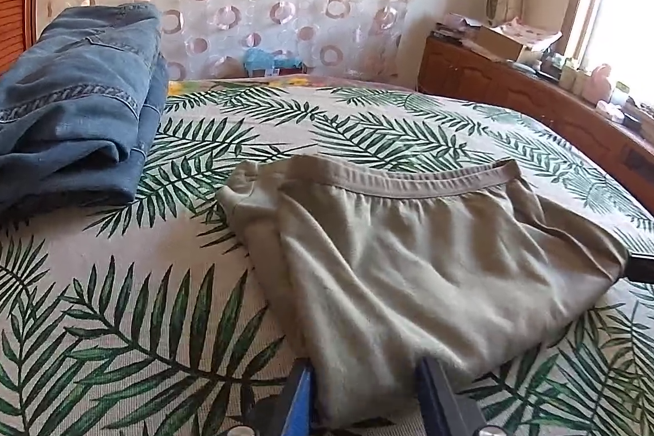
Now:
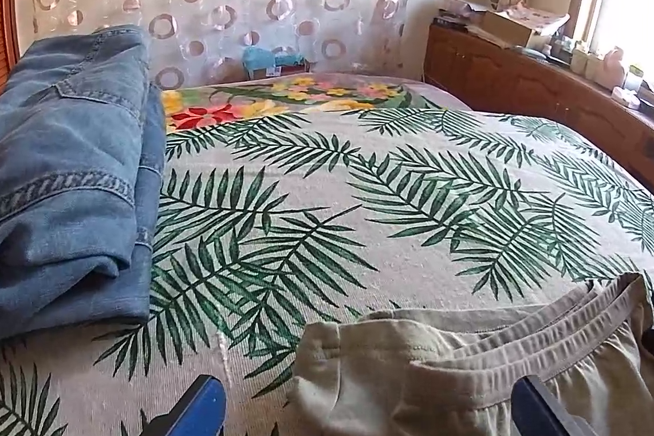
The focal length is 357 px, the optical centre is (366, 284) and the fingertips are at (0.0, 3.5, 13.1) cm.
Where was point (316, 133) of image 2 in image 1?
[292, 100]
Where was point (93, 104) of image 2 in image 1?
[117, 50]
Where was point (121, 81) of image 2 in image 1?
[139, 39]
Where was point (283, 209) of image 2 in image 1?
[253, 143]
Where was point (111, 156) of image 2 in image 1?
[128, 83]
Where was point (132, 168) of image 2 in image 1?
[141, 98]
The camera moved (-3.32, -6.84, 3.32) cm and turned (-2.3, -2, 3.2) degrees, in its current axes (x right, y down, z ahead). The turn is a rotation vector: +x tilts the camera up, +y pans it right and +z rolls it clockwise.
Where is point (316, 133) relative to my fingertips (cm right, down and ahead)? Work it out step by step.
Same point in image 1: (292, 100)
Lens distortion: too large to triangulate
Depth by eye ≈ 29.5 cm
Right of the camera ≈ -4.5 cm
Down from the camera ≈ -13.4 cm
Offset = (right, down, depth) − fingertips = (-4.5, -13.4, 29.5) − (0.0, 3.5, 13.1) = (-4.5, -16.9, 16.4) cm
Between the fingers? no
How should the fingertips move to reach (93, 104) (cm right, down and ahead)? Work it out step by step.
Same point in image 1: (117, 50)
Lens distortion: too large to triangulate
Depth by eye ≈ 13.9 cm
Right of the camera ≈ -15.7 cm
Down from the camera ≈ -10.4 cm
Offset = (right, down, depth) − fingertips = (-15.7, -10.4, 13.9) − (0.0, 3.5, 13.1) = (-15.7, -13.9, 0.8) cm
Between the fingers? no
